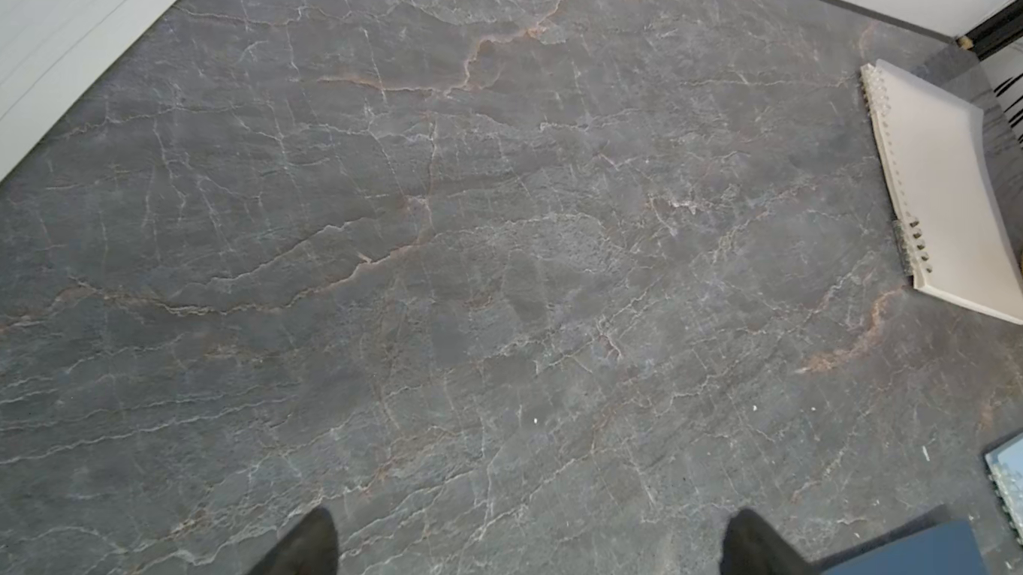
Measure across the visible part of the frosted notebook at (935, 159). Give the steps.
Physical size: about 20.9 cm
Opposite edges: (913, 76), (975, 310)
Size in the image = sqrt((975 - 913)^2 + (310 - 76)^2) = 242 px
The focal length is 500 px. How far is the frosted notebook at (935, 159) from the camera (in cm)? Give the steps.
Distance = focal length * physical size / size in the image = 500 * 20.9 / 242 = 43.2 cm
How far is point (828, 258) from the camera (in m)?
0.363
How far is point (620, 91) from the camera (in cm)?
33.8
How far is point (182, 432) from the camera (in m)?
0.184
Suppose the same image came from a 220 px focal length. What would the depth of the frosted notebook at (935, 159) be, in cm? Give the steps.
Distance = focal length * physical size / size in the image = 220 * 20.9 / 242 = 19.0 cm
